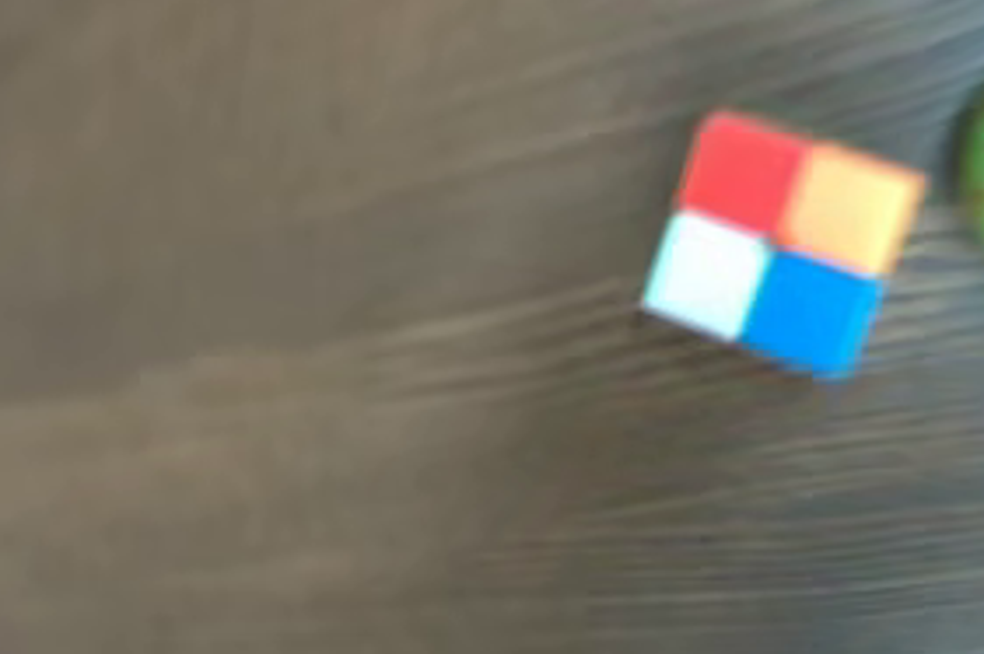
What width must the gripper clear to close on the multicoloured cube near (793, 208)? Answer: 50 millimetres
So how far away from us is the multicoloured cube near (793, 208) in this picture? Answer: 259 millimetres
